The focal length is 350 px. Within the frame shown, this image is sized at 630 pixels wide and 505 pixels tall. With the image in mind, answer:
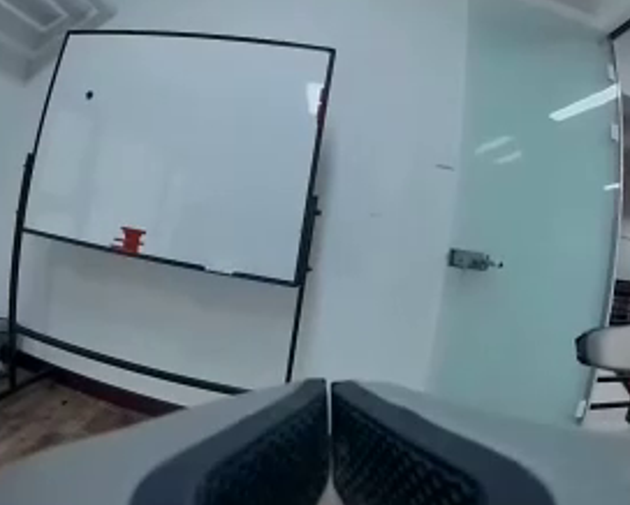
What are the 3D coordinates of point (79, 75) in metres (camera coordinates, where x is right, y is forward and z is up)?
(-1.013, 1.225, 0.729)

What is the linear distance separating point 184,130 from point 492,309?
1.52m

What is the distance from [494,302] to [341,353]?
73.8cm

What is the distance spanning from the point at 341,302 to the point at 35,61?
2221mm

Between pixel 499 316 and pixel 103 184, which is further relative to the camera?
pixel 499 316

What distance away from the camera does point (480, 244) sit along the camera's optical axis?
4.926ft

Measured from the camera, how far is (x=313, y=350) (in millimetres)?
1566

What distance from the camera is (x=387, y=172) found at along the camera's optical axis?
152.2cm

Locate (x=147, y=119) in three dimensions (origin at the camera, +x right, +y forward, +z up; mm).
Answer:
(-658, 1230, 505)

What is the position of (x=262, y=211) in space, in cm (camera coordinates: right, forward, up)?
(-18.7, 124.1, 14.4)

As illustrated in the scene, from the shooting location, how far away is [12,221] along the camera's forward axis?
63.35 inches

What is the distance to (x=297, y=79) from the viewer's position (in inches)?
47.82

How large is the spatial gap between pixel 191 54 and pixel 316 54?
1.635 feet

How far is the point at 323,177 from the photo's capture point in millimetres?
1538

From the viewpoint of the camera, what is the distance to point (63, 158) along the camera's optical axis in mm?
1244

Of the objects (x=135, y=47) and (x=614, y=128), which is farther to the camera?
(x=614, y=128)

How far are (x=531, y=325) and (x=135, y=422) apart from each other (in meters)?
1.94

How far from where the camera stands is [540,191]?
1.48 m

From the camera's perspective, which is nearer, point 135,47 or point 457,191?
point 135,47

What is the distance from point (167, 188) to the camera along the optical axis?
4.078ft

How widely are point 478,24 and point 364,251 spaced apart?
4.281 ft
